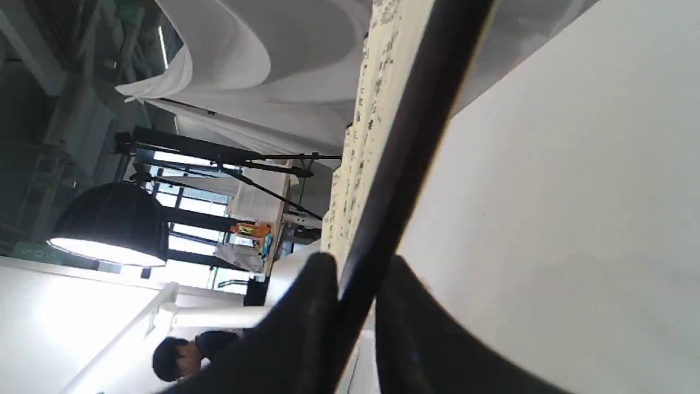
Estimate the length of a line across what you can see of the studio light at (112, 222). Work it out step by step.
Actual size ≈ 55.4 cm
Edge pixels: (104, 261), (121, 181)
Size in pixels = √((121 - 104)² + (261 - 181)²) = 82 px
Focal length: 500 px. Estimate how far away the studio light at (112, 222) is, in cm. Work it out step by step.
Depth = focal length × actual size / size in pixels = 500 × 55.4 / 82 = 337.8 cm
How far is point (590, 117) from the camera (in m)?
0.40
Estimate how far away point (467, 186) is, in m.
0.60
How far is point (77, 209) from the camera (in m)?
3.36
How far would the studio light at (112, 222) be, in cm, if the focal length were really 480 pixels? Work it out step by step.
Depth = focal length × actual size / size in pixels = 480 × 55.4 / 82 = 324.3 cm
